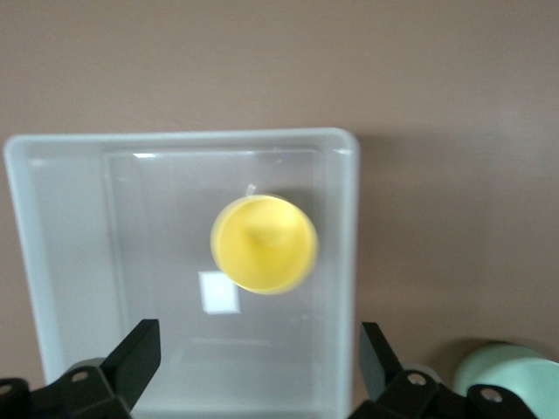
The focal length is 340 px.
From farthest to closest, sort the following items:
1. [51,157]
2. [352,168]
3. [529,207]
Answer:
[529,207] → [51,157] → [352,168]

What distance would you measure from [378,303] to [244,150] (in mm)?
212

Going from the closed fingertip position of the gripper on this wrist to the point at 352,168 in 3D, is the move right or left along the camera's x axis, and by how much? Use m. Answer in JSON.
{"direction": "right", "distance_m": 0.060}

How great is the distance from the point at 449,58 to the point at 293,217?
0.681 feet

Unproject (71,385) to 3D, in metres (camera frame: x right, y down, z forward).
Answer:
(-0.063, 0.051, 0.100)

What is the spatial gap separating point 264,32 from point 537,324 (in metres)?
0.410

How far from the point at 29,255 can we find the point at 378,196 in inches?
11.78

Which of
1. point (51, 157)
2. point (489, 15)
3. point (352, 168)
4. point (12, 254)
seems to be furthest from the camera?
point (12, 254)

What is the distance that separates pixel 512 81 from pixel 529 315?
24.1 centimetres

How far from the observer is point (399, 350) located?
368mm

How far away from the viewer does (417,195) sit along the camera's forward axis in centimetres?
33.6

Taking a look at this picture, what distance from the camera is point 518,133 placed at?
323mm

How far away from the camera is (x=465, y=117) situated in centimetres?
32.1

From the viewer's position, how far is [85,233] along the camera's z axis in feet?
1.014

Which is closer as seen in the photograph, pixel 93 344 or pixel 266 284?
pixel 266 284

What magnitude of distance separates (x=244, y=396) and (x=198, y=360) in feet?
0.221

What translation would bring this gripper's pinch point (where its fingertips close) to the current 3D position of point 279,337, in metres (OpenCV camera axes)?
(0.008, 0.073, 0.203)

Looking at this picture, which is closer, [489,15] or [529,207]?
[489,15]

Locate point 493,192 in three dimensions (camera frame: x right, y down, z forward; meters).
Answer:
(0.209, -0.021, 0.334)

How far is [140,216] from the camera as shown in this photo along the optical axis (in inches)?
13.60

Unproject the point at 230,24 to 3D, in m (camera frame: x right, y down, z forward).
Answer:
(-0.048, -0.174, 0.309)

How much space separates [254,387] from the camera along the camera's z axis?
379 mm

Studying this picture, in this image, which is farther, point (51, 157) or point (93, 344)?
point (93, 344)

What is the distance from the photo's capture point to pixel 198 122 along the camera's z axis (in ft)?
1.071

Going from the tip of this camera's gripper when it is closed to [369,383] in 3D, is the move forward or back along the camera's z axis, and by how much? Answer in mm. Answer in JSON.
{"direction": "back", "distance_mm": 32}

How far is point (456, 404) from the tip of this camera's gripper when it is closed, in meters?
0.090

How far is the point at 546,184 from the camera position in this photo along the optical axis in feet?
1.086
